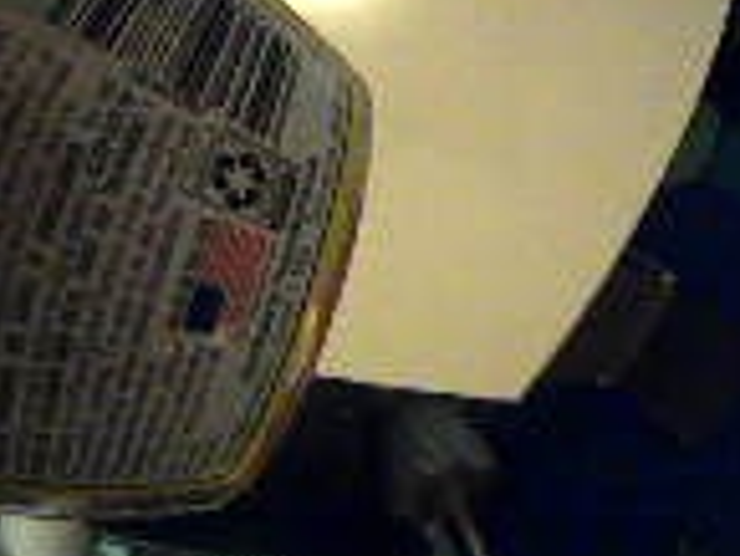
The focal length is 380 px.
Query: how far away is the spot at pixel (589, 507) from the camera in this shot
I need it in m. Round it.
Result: The spot at pixel (589, 507) sits about 1.29 m away.
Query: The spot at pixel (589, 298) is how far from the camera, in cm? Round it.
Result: Approximately 44 cm.
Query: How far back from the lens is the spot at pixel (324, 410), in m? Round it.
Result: It's roughly 1.64 m from the lens.
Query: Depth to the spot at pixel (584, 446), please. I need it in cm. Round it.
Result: It's 143 cm away.
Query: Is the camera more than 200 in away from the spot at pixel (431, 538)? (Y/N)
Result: N
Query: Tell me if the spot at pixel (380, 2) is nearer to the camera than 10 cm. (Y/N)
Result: N
